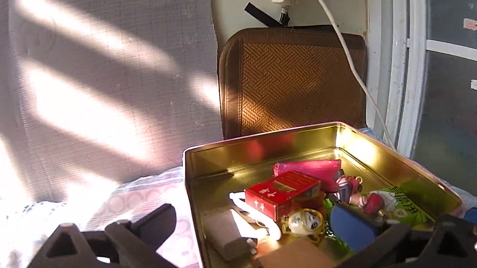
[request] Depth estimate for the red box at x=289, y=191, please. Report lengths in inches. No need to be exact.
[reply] Depth: 12 in.
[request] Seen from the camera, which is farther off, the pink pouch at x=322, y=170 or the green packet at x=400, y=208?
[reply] That would be the pink pouch.
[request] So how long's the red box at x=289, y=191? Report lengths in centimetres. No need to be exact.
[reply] Best guess, 9 cm.
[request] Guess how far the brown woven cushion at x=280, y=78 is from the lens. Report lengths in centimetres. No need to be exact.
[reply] Somewhere near 45 cm.
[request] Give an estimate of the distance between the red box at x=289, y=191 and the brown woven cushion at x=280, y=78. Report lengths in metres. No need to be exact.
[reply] My estimate is 0.23 m.
